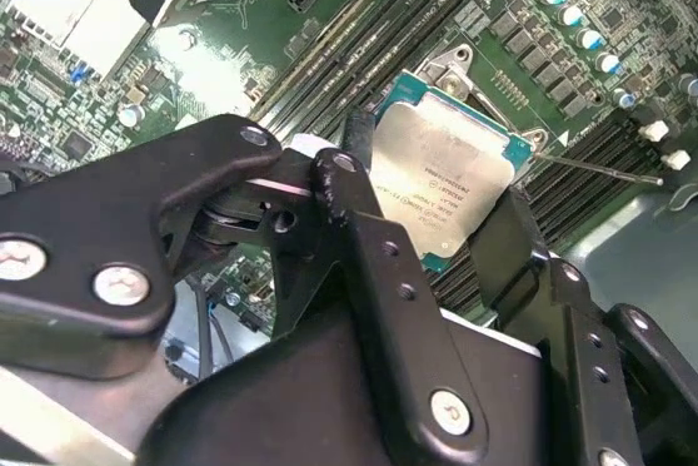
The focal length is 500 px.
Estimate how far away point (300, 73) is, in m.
0.230
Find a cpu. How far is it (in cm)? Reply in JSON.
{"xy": [453, 158], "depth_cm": 14.2}
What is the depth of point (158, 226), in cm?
7.2
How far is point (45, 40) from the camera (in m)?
0.221
